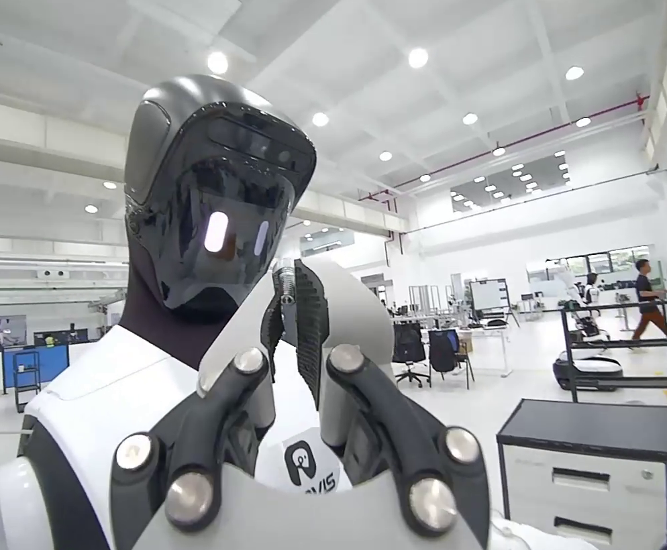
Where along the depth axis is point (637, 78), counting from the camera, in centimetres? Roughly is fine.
466 cm.
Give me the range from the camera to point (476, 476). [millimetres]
66 mm.
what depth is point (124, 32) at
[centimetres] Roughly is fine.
313 cm.
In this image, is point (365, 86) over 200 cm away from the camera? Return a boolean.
True
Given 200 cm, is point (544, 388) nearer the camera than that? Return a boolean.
False
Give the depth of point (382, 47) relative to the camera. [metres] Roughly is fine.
3.80 m.
